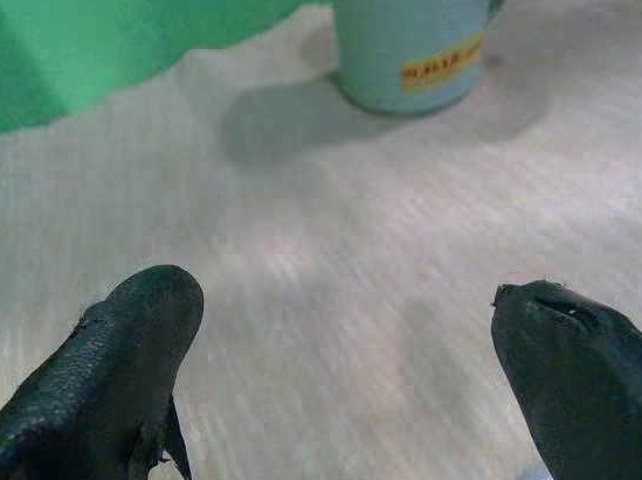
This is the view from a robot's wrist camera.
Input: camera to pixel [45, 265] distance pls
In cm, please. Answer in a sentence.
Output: The camera is separated from pixel [45, 265] by 23 cm.
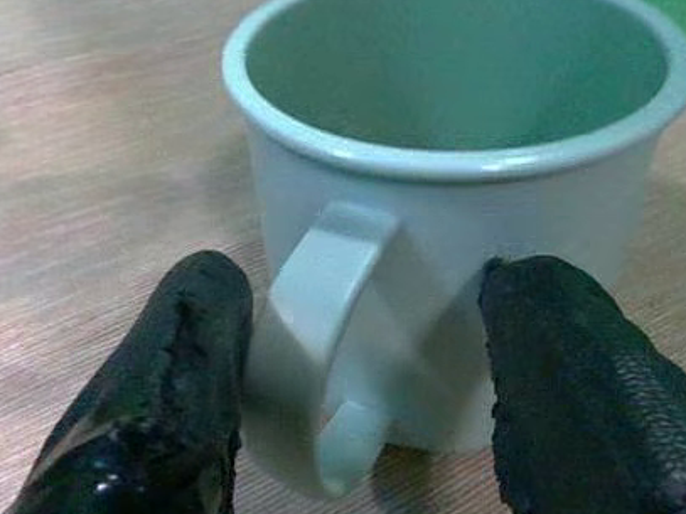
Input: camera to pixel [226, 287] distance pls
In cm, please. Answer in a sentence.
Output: The camera is separated from pixel [226, 287] by 9 cm.
